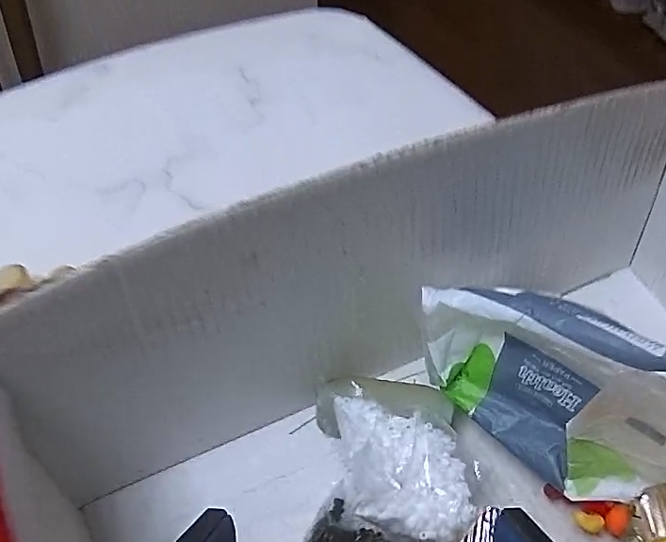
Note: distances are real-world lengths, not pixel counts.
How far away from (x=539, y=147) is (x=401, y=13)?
1973 mm

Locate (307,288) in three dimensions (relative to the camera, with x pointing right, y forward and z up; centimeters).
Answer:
(-0.8, 23.5, -0.6)

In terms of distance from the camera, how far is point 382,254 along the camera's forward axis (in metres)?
0.24

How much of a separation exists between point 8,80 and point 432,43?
4.114 ft

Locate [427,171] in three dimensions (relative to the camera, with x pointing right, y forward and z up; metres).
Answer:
(0.030, 0.226, 0.033)

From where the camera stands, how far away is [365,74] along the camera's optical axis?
44.7cm

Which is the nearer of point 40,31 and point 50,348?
point 50,348

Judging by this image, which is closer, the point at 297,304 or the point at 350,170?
the point at 350,170

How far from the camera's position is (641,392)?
193 millimetres

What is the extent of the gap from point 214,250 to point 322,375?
0.09 meters

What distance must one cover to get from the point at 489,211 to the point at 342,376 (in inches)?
3.40

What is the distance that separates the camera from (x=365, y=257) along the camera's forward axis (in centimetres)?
23.9

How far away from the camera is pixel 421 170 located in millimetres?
224

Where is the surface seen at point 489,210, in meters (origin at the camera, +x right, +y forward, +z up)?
(0.056, 0.251, 0.022)

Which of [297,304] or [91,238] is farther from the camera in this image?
[91,238]

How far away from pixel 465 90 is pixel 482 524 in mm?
1676

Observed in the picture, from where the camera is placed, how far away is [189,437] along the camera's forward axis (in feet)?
0.84

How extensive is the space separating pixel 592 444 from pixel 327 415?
0.330 ft

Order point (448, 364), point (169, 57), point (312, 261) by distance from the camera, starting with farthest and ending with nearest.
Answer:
point (169, 57) → point (448, 364) → point (312, 261)

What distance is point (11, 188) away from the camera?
38.9 cm

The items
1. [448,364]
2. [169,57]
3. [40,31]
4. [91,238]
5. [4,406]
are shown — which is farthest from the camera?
[40,31]

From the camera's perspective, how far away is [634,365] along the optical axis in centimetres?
19.3

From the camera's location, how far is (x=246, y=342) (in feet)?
0.78
